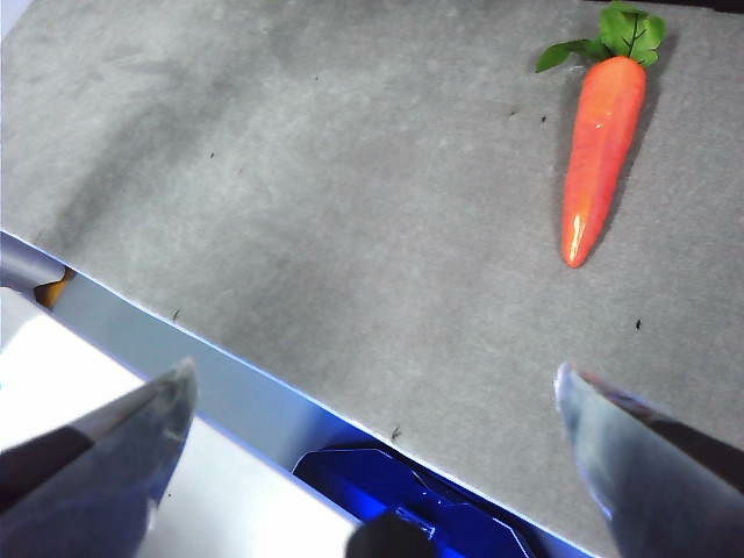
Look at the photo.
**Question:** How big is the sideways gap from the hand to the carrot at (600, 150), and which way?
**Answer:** Looks like 138 mm right.

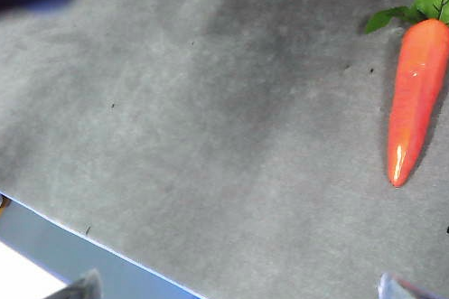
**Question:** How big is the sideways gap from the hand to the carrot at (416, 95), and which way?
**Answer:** Looks like 138 mm right.

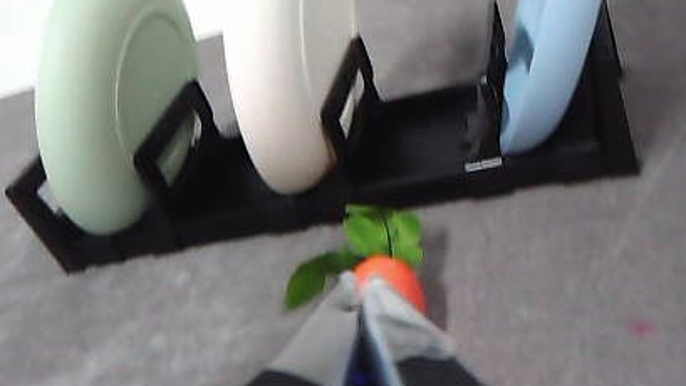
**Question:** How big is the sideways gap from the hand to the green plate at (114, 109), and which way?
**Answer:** Looks like 150 mm left.

